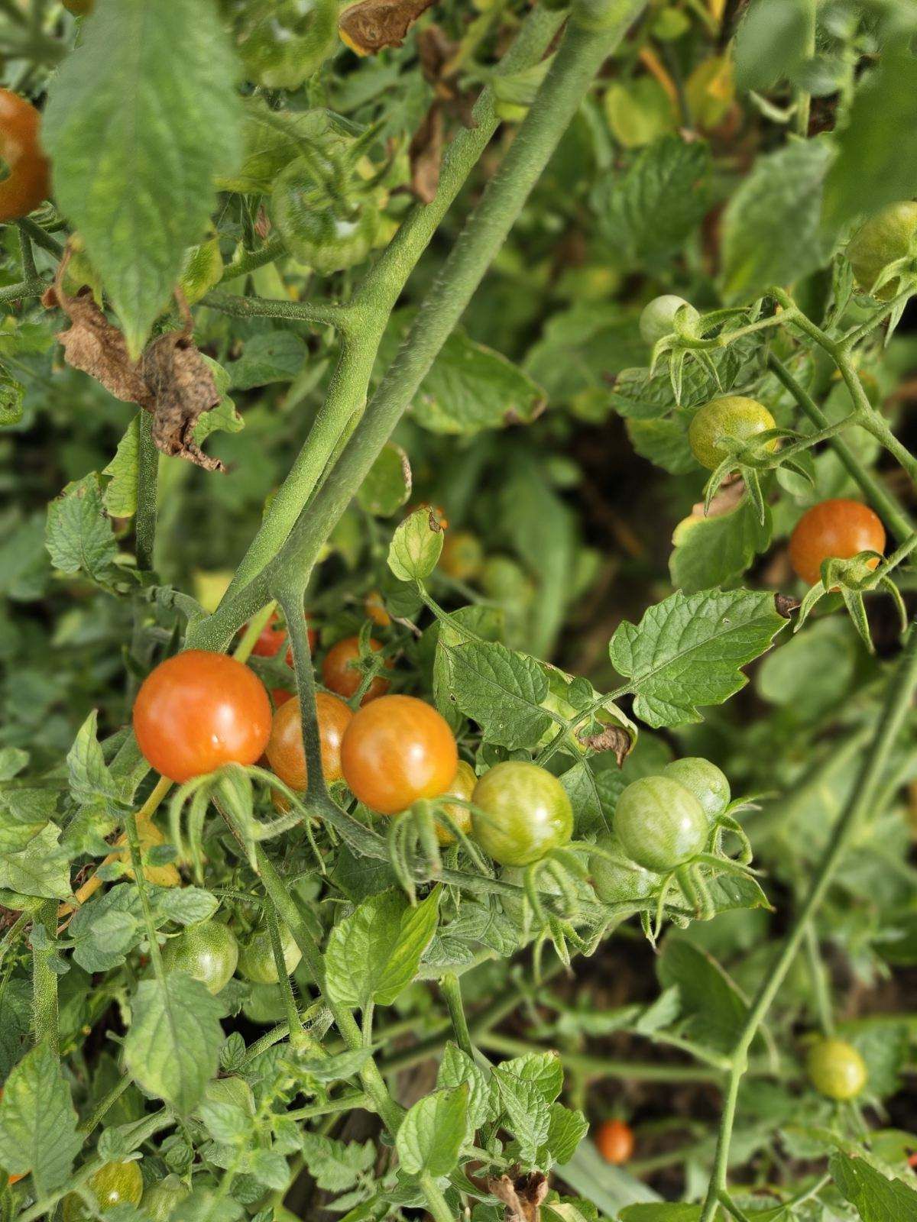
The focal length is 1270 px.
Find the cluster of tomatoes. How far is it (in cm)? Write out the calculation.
Pixel: (350, 742)
Edge pixels: (144, 683), (570, 816)
Size in the image = √((570 - 144)² + (816 - 683)²) = 446 px
Real size ≈ 8.8 cm
Distance from the camera = focal length × real size / size in the image = 1270 × 8.8 / 446 = 25.1 cm
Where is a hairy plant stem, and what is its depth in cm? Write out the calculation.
Pixel: (379, 313)
Edge pixels: (213, 635), (541, 10)
Size in the image = √((541 - 213)² + (635 - 10)²) = 706 px
Real size ≈ 16.2 cm
Distance from the camera = focal length × real size / size in the image = 1270 × 16.2 / 706 = 29.1 cm
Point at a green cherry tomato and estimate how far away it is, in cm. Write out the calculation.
Pixel: (322, 219)
Edge pixels: (278, 175), (362, 260)
Size in the image = √((362 - 278)² + (260 - 175)²) = 120 px
Real size ≈ 2.5 cm
Distance from the camera = focal length × real size / size in the image = 1270 × 2.5 / 120 = 26.5 cm
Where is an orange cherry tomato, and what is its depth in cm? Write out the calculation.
Pixel: (201, 715)
Edge pixels: (134, 731), (267, 698)
Size in the image = √((267 - 134)² + (731 - 698)²) = 137 px
Real size ≈ 2.7 cm
Distance from the camera = focal length × real size / size in the image = 1270 × 2.7 / 137 = 25.0 cm
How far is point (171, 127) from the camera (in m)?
0.225
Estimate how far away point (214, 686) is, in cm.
25.2
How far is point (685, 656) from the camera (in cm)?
28.2
